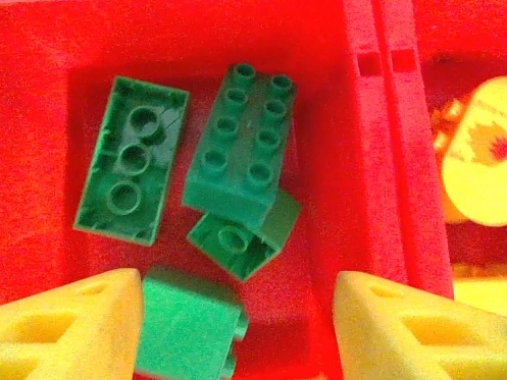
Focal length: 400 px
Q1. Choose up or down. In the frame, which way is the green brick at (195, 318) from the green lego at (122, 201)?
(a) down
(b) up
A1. (a)

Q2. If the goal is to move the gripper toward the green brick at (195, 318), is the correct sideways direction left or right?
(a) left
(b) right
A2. (a)

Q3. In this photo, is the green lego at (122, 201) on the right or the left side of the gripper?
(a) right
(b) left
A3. (b)

